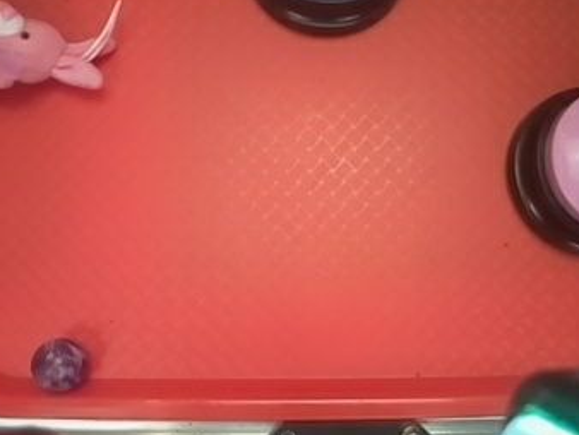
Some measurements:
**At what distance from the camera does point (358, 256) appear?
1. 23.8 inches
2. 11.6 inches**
2. 11.6 inches

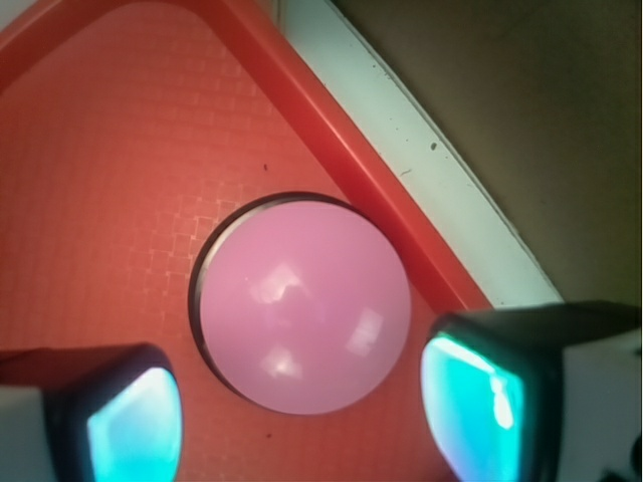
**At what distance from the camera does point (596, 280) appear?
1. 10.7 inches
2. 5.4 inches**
2. 5.4 inches

